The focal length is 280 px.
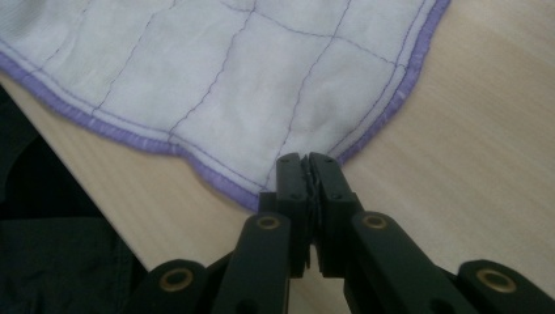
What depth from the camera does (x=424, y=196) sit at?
115 millimetres

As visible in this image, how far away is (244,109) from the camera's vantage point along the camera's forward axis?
0.132 meters

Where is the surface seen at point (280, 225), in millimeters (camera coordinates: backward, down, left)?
(-69, 16, -1)

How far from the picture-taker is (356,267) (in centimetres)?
7.0

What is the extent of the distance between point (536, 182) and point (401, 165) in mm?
54

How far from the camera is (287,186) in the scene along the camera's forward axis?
8.3cm

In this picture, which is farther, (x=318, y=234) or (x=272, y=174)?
(x=272, y=174)

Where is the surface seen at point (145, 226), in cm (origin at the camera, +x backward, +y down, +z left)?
(-11.7, 2.9, 5.4)

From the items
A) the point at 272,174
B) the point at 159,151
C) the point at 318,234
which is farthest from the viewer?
the point at 159,151

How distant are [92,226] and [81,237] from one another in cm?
1.0

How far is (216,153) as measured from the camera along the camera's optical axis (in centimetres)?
12.5

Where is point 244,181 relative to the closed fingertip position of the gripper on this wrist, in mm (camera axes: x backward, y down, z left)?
(-9, 2, 23)

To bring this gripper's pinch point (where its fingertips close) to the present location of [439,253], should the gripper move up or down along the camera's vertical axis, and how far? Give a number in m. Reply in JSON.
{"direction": "down", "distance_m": 0.028}

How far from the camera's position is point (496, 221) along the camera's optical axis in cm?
11.1

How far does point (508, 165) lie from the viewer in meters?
0.118

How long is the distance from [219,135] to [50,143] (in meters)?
0.080

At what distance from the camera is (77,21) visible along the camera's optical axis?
5.97 inches

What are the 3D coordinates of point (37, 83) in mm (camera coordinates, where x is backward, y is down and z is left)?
(-139, -37, 118)

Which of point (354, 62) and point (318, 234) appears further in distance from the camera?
point (354, 62)

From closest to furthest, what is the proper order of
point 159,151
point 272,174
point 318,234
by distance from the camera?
point 318,234 < point 272,174 < point 159,151

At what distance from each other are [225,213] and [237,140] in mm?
33

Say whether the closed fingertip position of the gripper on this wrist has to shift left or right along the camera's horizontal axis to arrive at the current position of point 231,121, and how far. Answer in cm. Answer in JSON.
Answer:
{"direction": "left", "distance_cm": 3.0}

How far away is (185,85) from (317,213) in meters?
0.093

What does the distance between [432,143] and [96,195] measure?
0.147 metres

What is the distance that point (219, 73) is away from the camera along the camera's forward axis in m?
0.138

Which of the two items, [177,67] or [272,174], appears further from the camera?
[177,67]

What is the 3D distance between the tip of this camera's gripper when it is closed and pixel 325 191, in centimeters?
3.4
